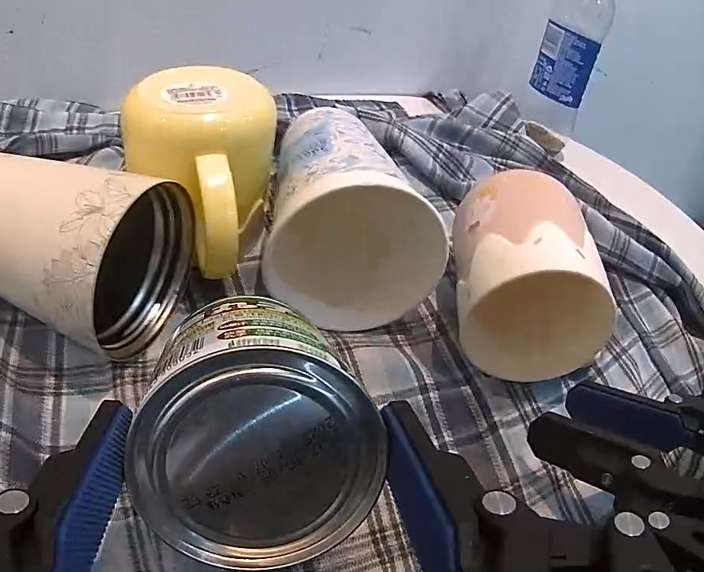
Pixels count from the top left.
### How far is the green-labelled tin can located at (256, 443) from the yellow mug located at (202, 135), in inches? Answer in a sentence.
From the green-labelled tin can located at (256, 443) to the yellow mug located at (202, 135) it is 6.2 inches.

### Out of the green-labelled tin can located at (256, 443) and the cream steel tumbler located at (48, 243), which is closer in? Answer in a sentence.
Of the green-labelled tin can located at (256, 443) and the cream steel tumbler located at (48, 243), the camera is closer to the green-labelled tin can.

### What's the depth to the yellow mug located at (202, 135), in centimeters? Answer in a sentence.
The z-distance from the camera to the yellow mug located at (202, 135) is 21.0 centimeters.

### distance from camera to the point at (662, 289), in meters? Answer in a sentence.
From the viewpoint of this photo, the point at (662, 289) is 0.344 meters away.

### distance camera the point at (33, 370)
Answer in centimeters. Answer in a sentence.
The camera is separated from the point at (33, 370) by 19.0 centimeters.

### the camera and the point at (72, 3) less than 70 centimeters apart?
yes

